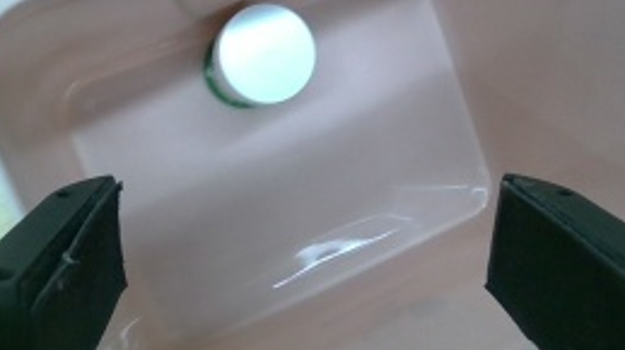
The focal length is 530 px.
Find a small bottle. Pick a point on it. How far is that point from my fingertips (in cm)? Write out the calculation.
Where the fingertips would meet: pixel (300, 208), depth ≈ 11.4 cm
Small bottle: pixel (264, 54), depth ≈ 20.9 cm
Ahead = object depth - fingertip depth = 20.9 - 11.4 = 9.5 cm
Right of the fingertips ≈ -0.6 cm
Down from the fingertips ≈ -5.5 cm
Straight-line distance = sqrt(ahead^2 + right^2 + down^2) = sqrt(9.5^2 + (-0.6)^2 + (-5.5)^2) = 11.0 cm
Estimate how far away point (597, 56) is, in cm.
20.8
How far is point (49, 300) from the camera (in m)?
0.070
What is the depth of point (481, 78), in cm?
27.5
